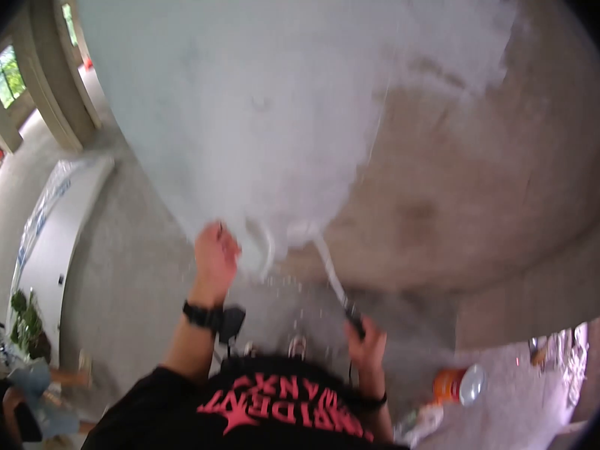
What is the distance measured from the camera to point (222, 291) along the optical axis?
351 mm

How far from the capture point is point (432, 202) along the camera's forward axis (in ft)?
2.10

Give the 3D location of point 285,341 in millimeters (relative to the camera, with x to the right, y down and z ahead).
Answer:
(-89, 723, 1301)

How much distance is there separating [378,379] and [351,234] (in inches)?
23.17

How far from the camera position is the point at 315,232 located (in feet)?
1.23

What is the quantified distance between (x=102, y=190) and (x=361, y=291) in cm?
261.7

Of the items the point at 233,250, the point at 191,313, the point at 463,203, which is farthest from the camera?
the point at 463,203

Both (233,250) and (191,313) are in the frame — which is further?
(233,250)

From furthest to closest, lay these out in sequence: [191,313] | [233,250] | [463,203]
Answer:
[463,203], [233,250], [191,313]

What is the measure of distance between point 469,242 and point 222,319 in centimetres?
113.7

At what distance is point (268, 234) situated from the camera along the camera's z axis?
51.0cm

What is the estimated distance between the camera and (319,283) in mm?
1503

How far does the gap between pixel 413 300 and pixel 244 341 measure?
1200 mm

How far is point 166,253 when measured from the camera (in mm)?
1404

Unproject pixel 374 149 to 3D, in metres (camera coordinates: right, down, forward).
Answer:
(0.172, -0.175, 0.494)

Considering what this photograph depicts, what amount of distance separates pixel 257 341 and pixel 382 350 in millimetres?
1131

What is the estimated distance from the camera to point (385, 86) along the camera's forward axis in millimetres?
351

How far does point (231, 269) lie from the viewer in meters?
0.38

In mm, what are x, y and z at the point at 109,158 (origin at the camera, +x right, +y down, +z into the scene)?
(-2035, -722, 1766)

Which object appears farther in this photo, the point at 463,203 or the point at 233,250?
the point at 463,203

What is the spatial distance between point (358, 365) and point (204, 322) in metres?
0.28

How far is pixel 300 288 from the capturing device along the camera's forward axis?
149.2cm

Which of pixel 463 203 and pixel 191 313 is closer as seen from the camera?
pixel 191 313
